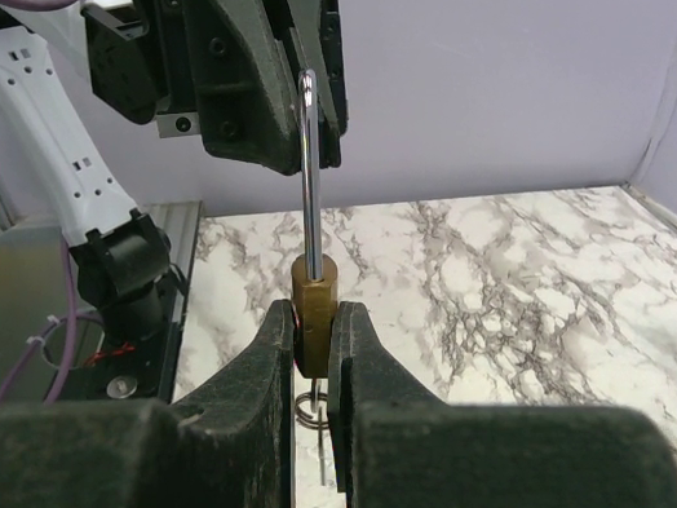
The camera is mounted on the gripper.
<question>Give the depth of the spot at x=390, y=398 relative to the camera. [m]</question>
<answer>The spot at x=390, y=398 sits about 0.079 metres away.</answer>
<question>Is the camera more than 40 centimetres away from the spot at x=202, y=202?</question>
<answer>Yes</answer>
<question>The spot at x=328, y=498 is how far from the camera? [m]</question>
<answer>It's about 0.431 metres away.</answer>
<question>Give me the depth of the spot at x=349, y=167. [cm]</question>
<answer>That's 81.8 centimetres.</answer>
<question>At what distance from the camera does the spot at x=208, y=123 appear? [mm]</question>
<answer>The camera is 193 millimetres from the spot at x=208, y=123.</answer>
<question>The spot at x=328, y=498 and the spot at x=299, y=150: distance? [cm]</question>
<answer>The distance is about 37.4 centimetres.</answer>
